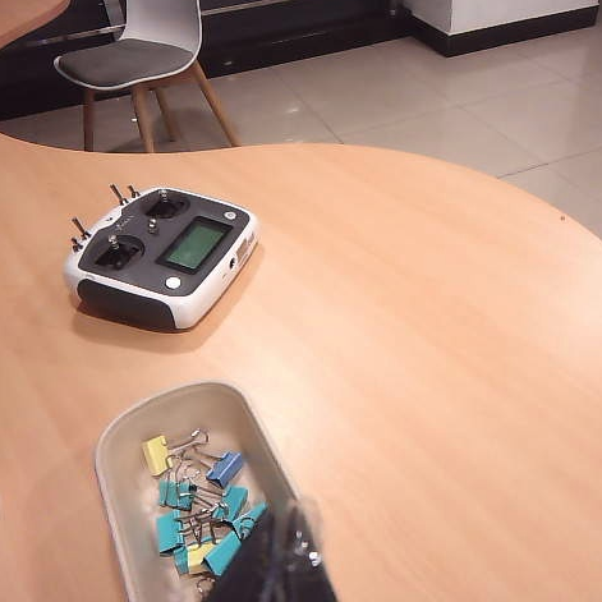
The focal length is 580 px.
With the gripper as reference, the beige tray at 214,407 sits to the left.
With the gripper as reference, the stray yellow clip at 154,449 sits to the left.
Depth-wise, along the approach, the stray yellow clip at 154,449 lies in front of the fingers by 9.8 inches.
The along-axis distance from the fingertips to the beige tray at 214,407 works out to 10.9 inches.
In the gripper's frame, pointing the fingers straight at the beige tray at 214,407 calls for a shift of 3.5 inches left and 9.1 inches down.
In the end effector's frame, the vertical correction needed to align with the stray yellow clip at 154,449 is 9.8 inches down.
